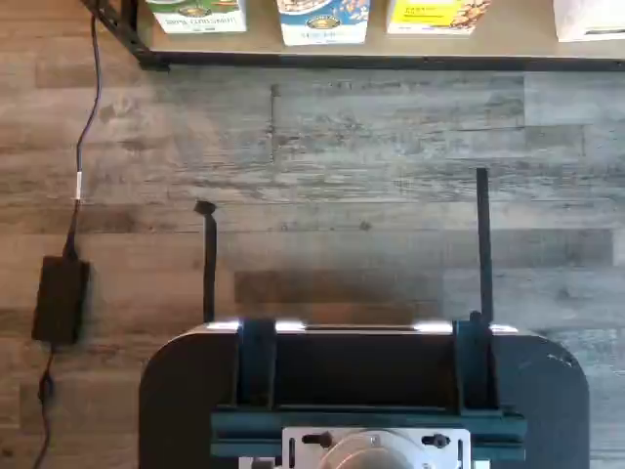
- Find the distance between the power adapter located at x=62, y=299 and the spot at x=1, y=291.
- ~4.5 inches.
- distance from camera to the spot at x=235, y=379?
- ~25.3 inches.
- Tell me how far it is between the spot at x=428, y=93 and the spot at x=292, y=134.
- ~9.4 inches.
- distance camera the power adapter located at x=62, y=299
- ~38.6 inches.
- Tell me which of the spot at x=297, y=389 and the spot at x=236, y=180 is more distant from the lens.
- The spot at x=236, y=180.
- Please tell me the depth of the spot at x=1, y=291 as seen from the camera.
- ~39.4 inches.
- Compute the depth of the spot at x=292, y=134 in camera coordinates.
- ~39.0 inches.
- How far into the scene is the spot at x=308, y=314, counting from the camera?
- ~38.8 inches.
